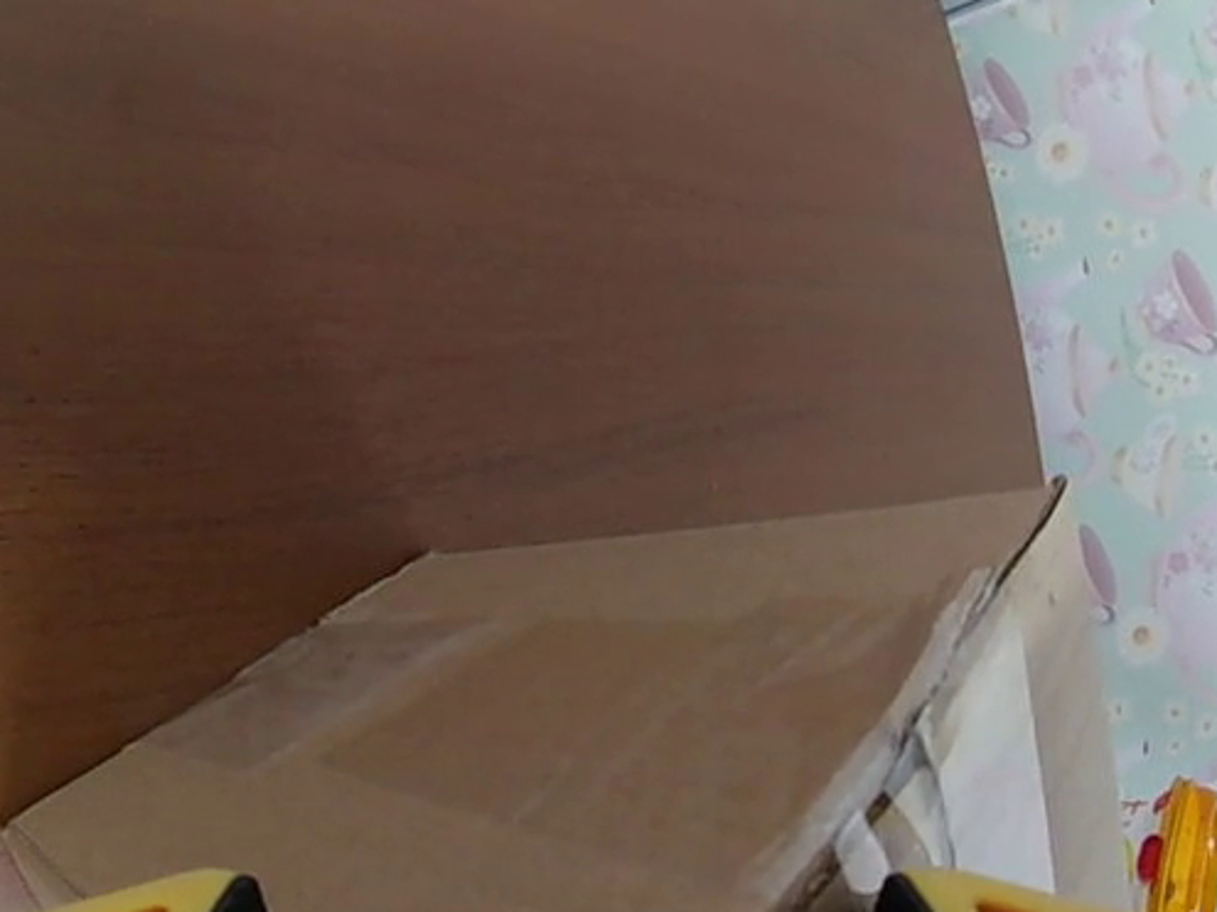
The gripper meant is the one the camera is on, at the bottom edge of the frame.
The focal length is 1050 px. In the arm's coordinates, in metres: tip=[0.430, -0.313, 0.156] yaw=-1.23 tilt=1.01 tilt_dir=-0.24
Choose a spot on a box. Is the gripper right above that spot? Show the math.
Box: pixel (564, 807)
Where the gripper would land: (588, 905)
Gap right in the image ≈ 0.014 m, ignoring height (the point only appears left of the landing spot because of the viewpoint)
Gap up in the image ≈ 0.008 m
Image right, in the arm's axes = (cos(yaw), sin(yaw)) = (cos(-1.23), sin(-1.23)) = (0.334, -0.942)
Image up, in the arm's axes = (-sin(yaw), cos(yaw)) = (0.942, 0.334)
Move = gap right · image right + gap up · image up = 0.014 · (0.334, -0.942) + 0.008 · (0.942, 0.334) = (0.012, -0.011) m
New position = tip + move = (0.430, -0.313) + (0.012, -0.011) = (0.442, -0.324) m
Length of the move = √(0.012² + (-0.011)²) = 0.016 m
Lined up (within 0.02 m)? 0.016 < 0.02, so yes
